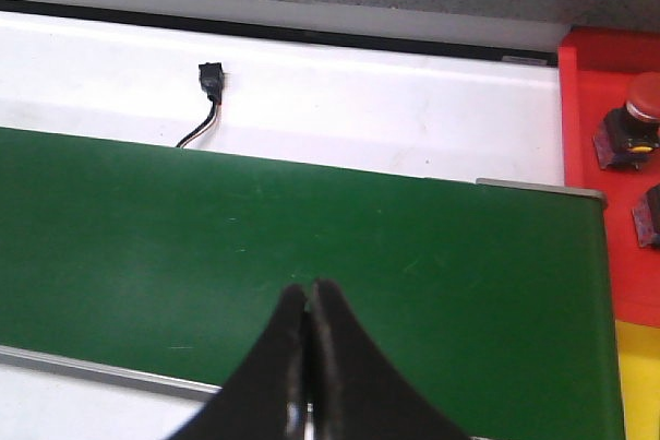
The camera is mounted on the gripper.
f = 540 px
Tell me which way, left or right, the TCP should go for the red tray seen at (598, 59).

right

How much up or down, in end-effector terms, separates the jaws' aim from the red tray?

up 5mm

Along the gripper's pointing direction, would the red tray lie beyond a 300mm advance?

yes

